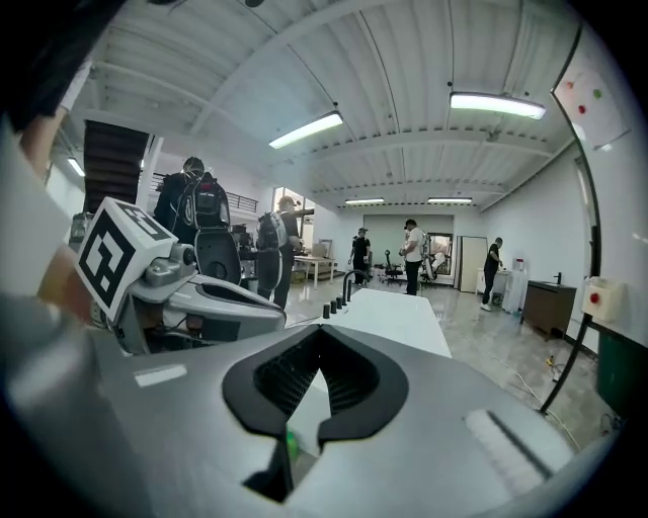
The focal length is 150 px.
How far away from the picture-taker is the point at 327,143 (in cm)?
223.8

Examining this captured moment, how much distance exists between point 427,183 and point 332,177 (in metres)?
2.325

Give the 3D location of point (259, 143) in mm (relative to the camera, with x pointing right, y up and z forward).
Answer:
(-1127, 2023, 2234)

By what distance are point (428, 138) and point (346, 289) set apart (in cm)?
230.1

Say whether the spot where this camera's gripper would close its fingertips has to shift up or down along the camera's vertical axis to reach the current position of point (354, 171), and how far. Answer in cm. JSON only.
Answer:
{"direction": "up", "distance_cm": 196.6}

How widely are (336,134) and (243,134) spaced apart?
152.4 cm

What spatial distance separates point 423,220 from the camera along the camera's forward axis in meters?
4.417

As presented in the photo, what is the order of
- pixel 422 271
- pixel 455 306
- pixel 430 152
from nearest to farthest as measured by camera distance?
pixel 430 152 → pixel 455 306 → pixel 422 271

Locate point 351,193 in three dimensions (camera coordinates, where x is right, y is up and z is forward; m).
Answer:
(0.801, 1.760, 4.042)

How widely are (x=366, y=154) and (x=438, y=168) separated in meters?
1.550

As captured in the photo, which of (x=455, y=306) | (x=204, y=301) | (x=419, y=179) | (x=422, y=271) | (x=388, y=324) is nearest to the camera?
(x=204, y=301)

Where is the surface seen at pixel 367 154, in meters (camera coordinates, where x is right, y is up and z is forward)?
(0.802, 1.874, 2.428)

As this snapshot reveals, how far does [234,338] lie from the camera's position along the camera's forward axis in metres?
0.097

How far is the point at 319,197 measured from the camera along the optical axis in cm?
433.1

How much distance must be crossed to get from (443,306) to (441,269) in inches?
94.45

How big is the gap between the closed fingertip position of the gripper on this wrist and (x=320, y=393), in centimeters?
42.9

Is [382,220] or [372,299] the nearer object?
[372,299]

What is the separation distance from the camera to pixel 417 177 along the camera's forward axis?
9.669 feet

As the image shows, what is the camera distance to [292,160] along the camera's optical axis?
279.1cm

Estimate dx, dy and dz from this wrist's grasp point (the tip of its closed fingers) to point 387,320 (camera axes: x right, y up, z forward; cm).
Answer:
(40.8, -34.5, 76.7)

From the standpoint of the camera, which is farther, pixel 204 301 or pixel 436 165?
pixel 436 165

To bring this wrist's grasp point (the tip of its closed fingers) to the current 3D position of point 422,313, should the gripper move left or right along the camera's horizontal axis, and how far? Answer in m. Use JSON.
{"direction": "right", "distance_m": 0.742}

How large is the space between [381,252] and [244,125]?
4.682 metres

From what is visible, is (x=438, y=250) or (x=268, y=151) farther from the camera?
(x=438, y=250)

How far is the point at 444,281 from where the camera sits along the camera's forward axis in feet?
13.713

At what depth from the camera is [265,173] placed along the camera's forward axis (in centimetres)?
306.0

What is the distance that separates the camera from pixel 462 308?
7.562 ft
